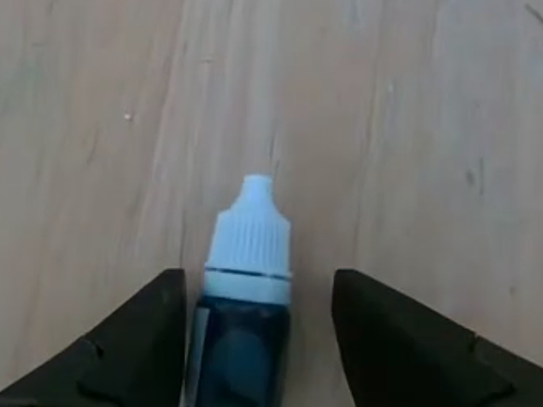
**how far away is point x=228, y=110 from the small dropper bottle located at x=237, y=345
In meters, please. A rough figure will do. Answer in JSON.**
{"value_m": 0.05}

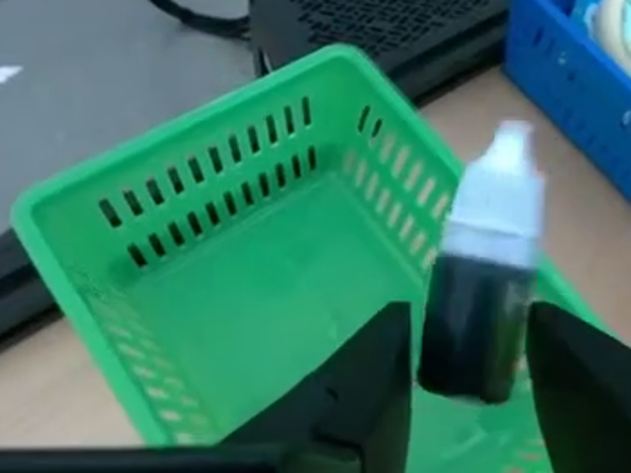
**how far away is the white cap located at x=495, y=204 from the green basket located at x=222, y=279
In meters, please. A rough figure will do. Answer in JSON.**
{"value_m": 0.13}

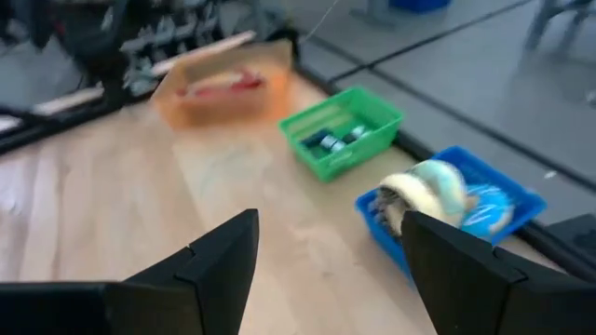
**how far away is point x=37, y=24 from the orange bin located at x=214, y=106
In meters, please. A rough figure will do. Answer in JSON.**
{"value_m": 0.27}

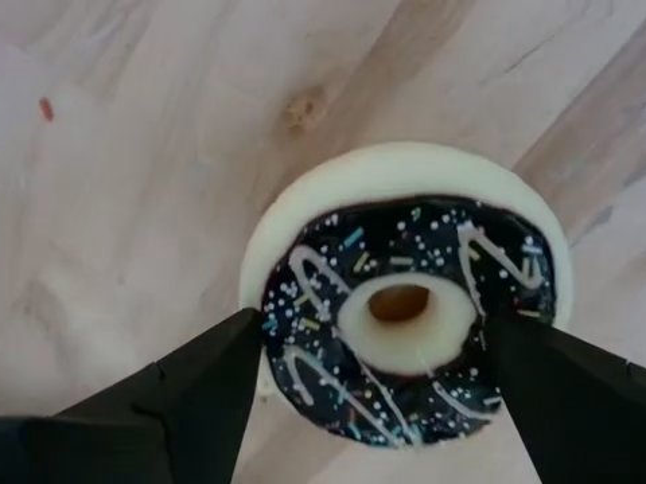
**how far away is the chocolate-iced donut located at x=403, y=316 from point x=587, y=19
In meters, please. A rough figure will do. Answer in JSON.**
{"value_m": 0.08}

